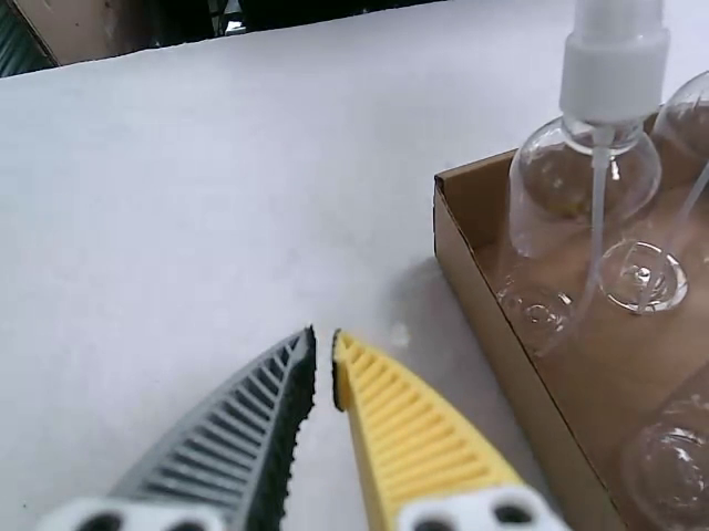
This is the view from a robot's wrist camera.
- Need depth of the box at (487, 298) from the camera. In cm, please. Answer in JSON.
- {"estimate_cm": 17.9}
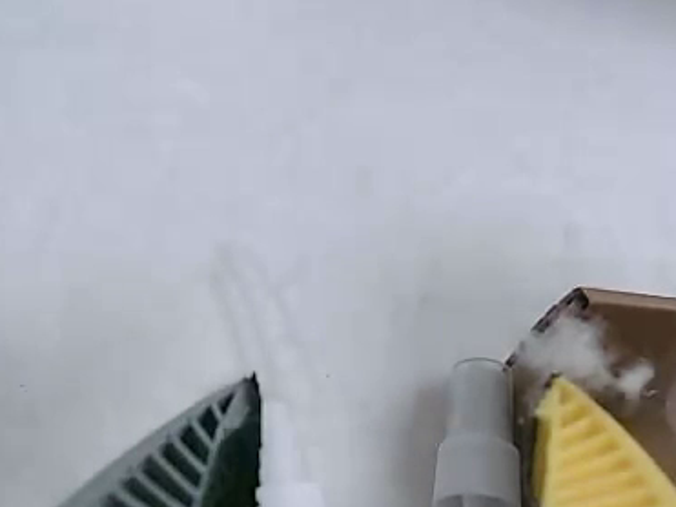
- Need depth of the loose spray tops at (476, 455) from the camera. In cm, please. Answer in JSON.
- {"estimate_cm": 20.1}
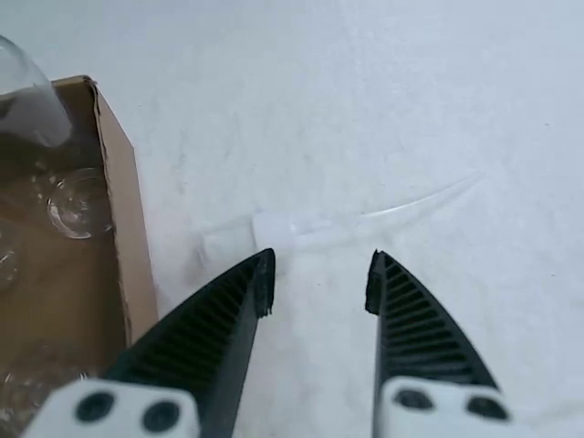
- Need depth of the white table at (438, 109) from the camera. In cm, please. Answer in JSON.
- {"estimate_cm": 25.0}
